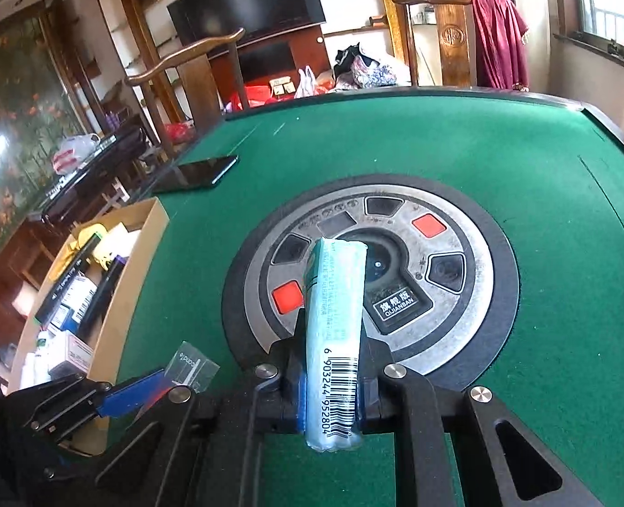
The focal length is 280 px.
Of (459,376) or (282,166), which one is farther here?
(282,166)

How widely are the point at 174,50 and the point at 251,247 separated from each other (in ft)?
9.053

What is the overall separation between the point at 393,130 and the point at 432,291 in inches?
10.33

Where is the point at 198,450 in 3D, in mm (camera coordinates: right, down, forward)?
(-31, 52, 57)

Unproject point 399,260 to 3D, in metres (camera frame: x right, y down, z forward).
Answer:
(0.064, 0.005, 0.200)

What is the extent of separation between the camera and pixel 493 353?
13.3cm

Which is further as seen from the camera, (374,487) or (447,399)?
(374,487)

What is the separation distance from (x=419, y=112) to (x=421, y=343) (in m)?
0.364

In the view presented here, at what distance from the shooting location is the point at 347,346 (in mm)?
79

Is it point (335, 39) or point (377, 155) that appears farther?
point (335, 39)

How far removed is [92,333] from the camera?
0.214 m

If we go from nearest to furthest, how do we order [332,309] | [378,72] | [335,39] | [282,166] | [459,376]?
[332,309] < [459,376] < [282,166] < [378,72] < [335,39]

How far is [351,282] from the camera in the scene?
0.090 metres

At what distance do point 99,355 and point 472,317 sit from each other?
28.0 cm

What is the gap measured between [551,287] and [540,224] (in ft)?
0.218

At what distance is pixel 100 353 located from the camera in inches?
6.85

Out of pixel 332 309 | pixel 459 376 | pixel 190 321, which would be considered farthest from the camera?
pixel 190 321

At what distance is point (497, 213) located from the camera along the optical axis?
7.98 inches

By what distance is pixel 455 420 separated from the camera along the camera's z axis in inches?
2.44

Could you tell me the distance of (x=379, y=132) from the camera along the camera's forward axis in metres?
0.352

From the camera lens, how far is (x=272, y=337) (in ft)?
0.609

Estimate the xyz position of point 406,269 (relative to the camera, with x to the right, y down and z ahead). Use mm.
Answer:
(67, 11, 192)

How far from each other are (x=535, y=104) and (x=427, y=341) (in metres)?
0.496
